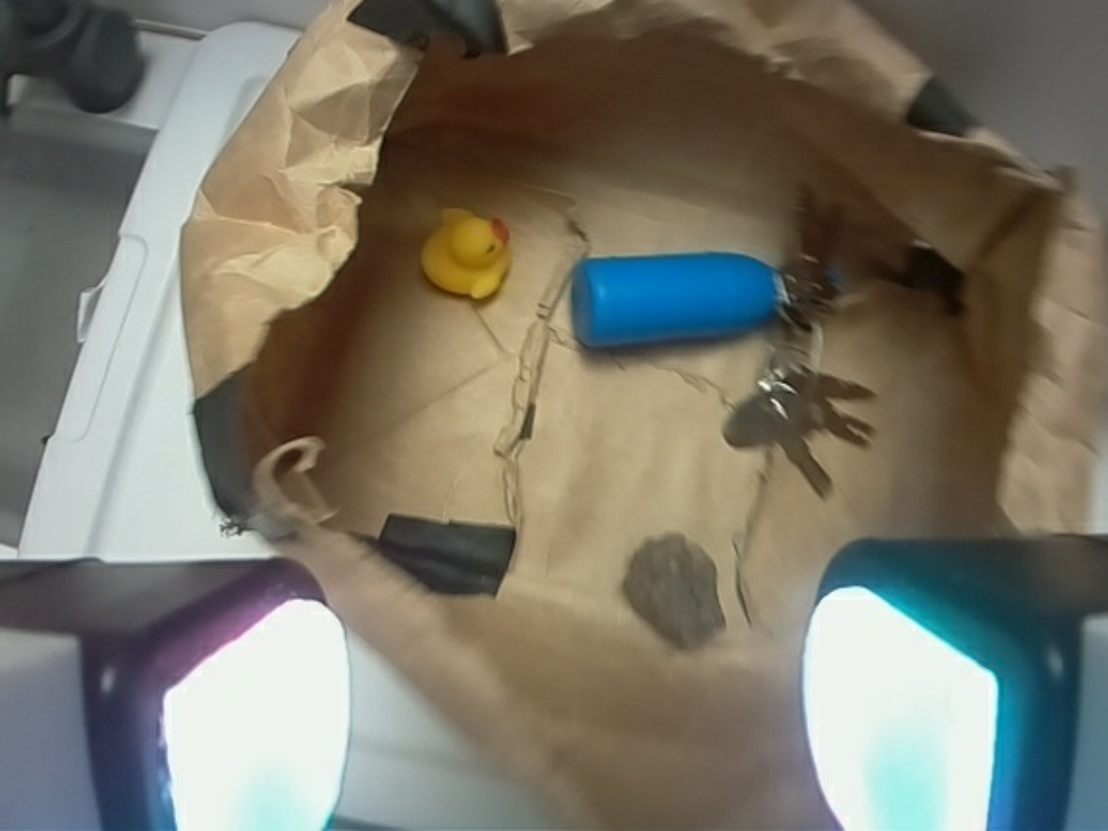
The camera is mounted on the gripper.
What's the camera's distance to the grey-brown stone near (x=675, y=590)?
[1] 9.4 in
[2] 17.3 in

1

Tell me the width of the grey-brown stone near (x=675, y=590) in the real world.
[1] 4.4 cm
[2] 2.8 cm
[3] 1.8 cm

1

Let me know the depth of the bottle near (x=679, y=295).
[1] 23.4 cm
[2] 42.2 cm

1

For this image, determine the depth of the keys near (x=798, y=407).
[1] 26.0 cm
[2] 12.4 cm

1

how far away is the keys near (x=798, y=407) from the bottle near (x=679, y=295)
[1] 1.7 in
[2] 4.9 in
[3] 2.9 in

3

